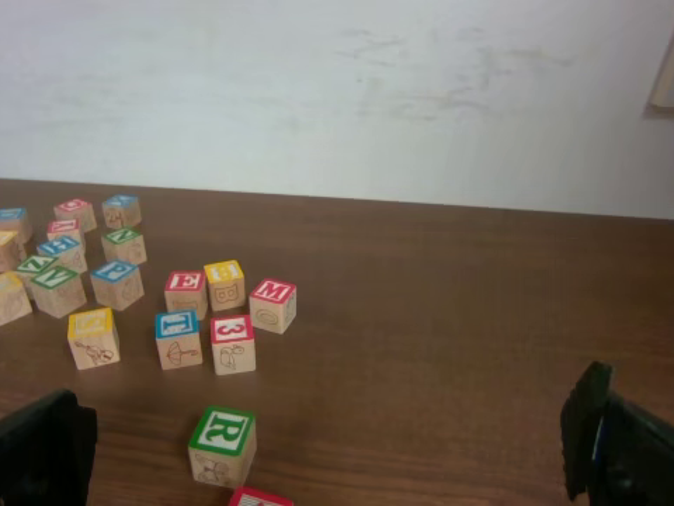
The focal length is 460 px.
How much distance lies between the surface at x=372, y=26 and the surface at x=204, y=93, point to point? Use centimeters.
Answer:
The surface at x=204, y=93 lies at a distance from the surface at x=372, y=26 of about 22.1 centimetres.
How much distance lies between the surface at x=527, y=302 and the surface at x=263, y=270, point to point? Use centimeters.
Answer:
The surface at x=263, y=270 lies at a distance from the surface at x=527, y=302 of about 25.6 centimetres.
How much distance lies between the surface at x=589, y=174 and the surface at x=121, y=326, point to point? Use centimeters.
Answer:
The surface at x=121, y=326 lies at a distance from the surface at x=589, y=174 of about 57.4 centimetres.
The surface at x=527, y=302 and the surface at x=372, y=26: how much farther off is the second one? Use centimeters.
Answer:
The front-to-back separation from the surface at x=527, y=302 back to the surface at x=372, y=26 is 8.3 centimetres.
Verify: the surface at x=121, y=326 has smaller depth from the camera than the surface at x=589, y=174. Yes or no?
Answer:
yes
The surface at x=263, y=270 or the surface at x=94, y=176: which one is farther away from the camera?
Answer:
Of the surface at x=263, y=270 and the surface at x=94, y=176, the more remote from the camera is the surface at x=94, y=176.
